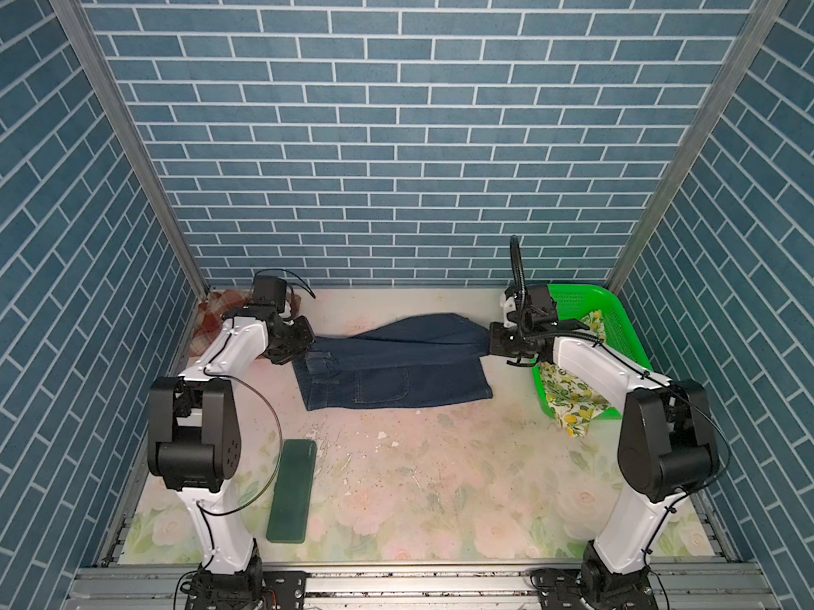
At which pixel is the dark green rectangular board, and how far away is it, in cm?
(291, 492), 85.1 cm
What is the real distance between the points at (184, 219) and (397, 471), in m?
0.818
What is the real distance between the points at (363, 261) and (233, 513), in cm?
82.2
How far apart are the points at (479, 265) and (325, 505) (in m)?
0.747
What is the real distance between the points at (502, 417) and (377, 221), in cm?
57.0
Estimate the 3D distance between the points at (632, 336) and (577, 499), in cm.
41.2
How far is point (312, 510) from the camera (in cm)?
84.9
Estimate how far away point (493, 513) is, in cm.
84.6
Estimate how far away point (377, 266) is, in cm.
122.5
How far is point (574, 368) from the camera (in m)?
0.658
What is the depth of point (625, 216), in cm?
110.1
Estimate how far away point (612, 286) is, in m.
1.257
